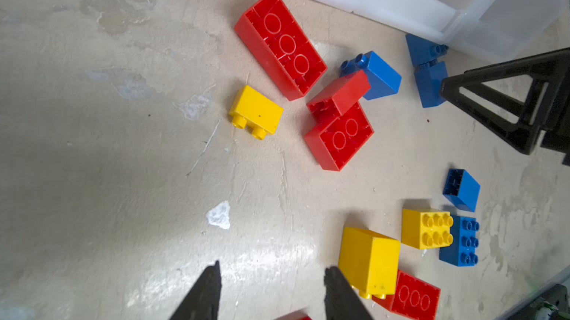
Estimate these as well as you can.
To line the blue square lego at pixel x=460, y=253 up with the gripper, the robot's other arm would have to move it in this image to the left.
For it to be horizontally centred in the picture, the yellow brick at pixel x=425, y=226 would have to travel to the left.
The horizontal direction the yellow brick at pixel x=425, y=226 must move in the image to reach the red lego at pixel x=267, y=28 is left.
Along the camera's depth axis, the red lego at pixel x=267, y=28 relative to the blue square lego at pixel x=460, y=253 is closer.
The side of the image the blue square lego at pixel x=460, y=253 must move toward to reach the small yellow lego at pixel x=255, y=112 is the left.
